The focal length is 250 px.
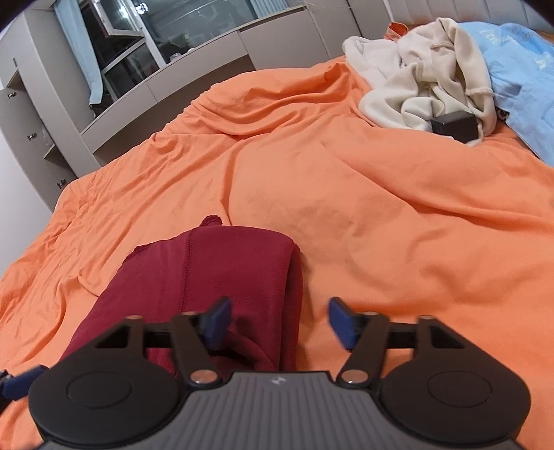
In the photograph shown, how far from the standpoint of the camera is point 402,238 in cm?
19.5

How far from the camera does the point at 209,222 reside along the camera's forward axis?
12.02 inches

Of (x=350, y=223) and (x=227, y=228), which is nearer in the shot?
(x=350, y=223)

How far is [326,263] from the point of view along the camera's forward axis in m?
0.227

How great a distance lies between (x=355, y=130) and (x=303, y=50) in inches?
56.03

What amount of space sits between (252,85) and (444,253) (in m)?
0.667

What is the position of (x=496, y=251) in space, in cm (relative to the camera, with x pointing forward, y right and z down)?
(14.7, 16.9, 0.8)

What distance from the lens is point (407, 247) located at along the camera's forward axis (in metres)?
0.188

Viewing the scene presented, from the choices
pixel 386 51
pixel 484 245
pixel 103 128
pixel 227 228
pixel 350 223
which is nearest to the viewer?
pixel 484 245

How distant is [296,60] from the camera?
134.7 centimetres

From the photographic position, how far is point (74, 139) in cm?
141.9

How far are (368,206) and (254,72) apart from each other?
651 mm

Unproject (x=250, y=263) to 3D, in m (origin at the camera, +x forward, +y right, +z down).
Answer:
(0.214, -0.025, 0.019)

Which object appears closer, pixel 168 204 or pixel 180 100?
pixel 168 204

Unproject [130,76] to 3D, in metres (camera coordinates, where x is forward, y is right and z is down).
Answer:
(1.794, -1.452, -1.589)

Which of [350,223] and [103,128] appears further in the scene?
[103,128]

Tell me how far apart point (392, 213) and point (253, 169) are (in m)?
0.232

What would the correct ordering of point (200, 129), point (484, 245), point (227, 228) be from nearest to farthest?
point (484, 245) → point (227, 228) → point (200, 129)

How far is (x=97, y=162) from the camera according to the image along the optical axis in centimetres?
159.0

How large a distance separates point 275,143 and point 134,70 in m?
2.423

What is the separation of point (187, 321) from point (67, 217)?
53.82 inches

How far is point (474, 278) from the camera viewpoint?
5.81 inches

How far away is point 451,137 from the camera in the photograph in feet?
0.867
